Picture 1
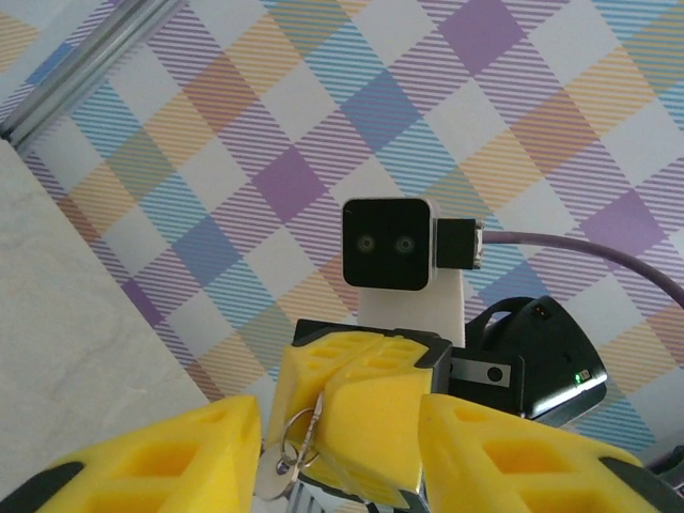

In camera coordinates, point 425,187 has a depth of 635 mm.
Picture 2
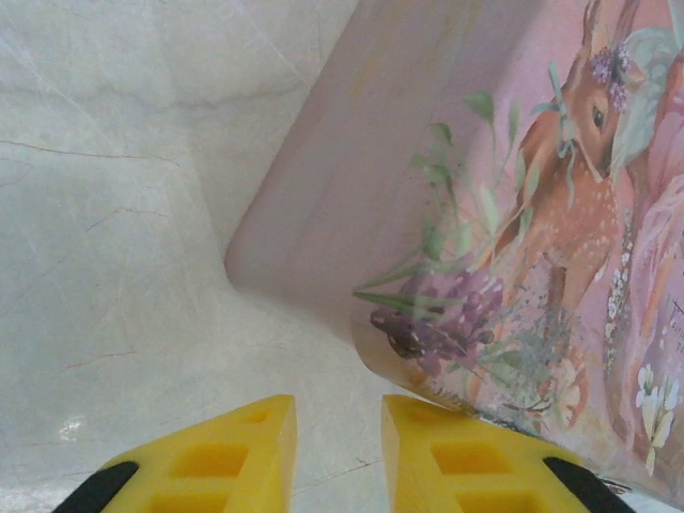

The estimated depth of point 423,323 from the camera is 64 mm.
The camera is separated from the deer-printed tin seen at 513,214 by 74 mm.
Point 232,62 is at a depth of 129 mm.
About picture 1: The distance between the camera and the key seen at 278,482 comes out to 103 mm.
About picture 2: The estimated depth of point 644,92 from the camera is 99 mm.
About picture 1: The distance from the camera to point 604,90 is 588 mm.
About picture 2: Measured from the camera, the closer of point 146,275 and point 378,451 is point 146,275.
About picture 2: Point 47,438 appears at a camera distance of 112 mm.
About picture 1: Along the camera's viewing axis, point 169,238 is 688 mm out.
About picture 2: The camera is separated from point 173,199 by 124 mm.
